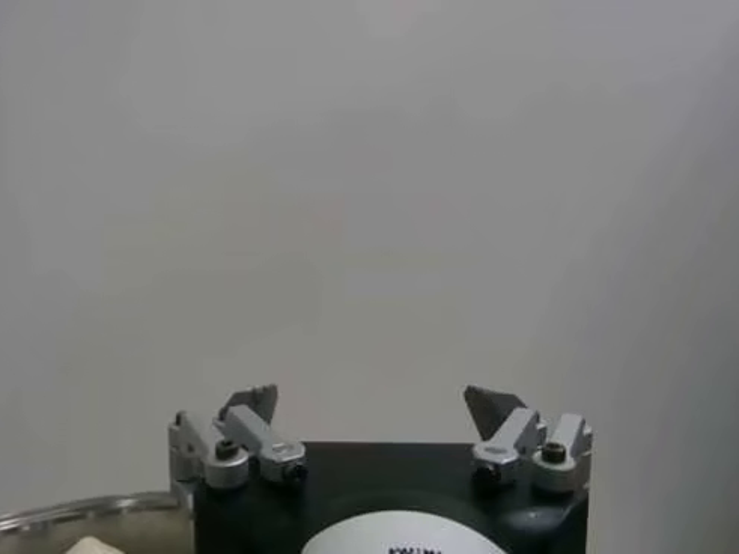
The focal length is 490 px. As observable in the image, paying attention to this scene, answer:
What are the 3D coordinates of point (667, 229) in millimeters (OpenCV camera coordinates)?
(424, -67, 714)

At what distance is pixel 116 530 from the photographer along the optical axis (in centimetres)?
47.8

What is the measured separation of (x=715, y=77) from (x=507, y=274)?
41.7cm

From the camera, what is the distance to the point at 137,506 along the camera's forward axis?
0.488m

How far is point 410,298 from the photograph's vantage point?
70.5cm

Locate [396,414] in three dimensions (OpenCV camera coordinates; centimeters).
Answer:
(3.7, 19.1, 68.7)

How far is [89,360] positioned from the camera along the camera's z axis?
0.688 meters

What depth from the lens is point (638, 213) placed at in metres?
0.716

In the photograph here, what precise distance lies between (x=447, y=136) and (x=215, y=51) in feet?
1.209

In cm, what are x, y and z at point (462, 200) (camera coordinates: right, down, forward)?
(13.4, -11.0, 71.9)

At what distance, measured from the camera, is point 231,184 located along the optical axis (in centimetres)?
71.8

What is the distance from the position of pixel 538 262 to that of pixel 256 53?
1.691 feet

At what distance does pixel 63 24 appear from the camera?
72.6 cm

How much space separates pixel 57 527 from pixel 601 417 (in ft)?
2.192

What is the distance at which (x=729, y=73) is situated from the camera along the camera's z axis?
0.729 metres

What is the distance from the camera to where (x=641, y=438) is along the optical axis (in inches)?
27.06

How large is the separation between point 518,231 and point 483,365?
7.77 inches

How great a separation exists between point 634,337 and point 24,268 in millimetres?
883
